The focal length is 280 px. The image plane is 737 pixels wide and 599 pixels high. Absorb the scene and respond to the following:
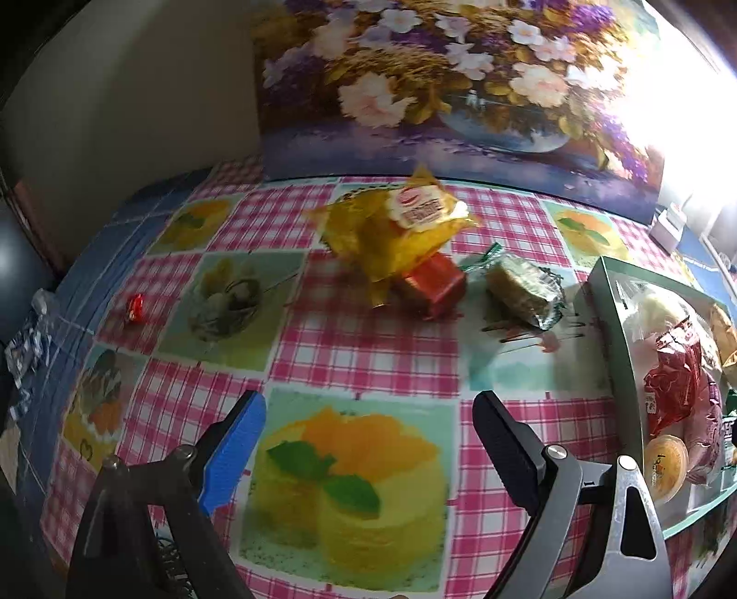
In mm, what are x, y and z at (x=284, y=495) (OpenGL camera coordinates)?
(-47, -102, -134)

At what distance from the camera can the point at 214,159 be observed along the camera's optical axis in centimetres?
42.5

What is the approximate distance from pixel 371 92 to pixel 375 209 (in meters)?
0.220

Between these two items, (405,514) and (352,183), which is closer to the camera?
(405,514)

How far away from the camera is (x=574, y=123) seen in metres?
0.218

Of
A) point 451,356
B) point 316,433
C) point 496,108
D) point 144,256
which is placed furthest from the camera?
point 144,256

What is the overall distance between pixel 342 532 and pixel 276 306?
16.6cm

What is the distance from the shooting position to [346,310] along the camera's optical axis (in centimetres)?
20.7

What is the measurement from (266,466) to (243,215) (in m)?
0.274

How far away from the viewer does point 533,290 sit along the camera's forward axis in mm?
165

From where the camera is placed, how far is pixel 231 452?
7.8 centimetres

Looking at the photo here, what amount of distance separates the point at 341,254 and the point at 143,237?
36.0cm

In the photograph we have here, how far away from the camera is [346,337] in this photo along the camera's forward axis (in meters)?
0.194

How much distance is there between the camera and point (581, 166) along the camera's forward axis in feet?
0.820

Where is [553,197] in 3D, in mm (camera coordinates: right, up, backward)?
(245, 157, -290)

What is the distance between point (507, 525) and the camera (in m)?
0.112

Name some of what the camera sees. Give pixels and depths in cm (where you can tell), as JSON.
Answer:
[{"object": "flower painting", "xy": [461, 83], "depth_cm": 22.8}, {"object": "small red packet", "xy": [433, 284], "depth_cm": 18.4}, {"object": "clear-wrapped green cake", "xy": [523, 293]}, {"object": "small red candy", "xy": [135, 308], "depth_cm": 21.0}, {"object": "yellow snack bag", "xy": [401, 231], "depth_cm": 15.8}]

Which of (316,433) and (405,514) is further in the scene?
(316,433)
